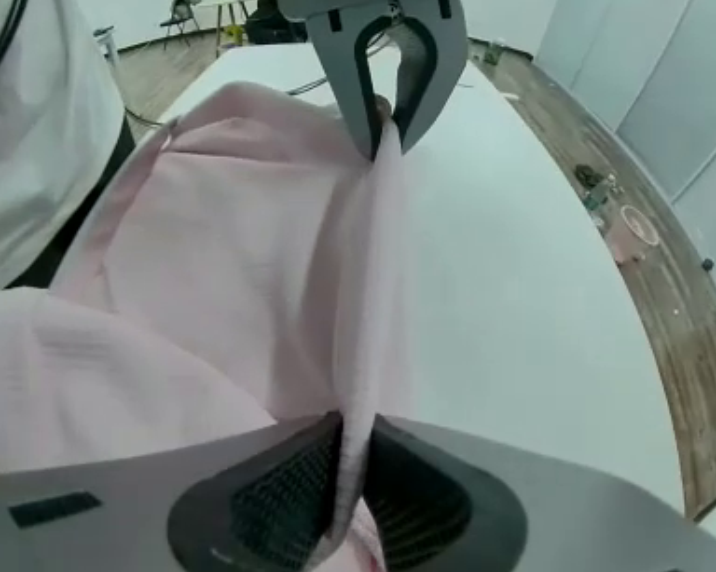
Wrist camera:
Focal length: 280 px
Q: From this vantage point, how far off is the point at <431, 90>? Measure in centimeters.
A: Depth: 16.7 centimeters.
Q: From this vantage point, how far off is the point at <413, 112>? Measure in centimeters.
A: Depth: 18.0 centimeters.
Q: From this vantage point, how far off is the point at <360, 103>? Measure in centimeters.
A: Depth: 17.3 centimeters.
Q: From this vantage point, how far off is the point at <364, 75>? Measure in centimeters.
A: Depth: 16.1 centimeters.
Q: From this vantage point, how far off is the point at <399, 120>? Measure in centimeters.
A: Depth: 18.8 centimeters.
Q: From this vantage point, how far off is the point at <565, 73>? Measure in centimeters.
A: Depth: 260.4 centimeters.
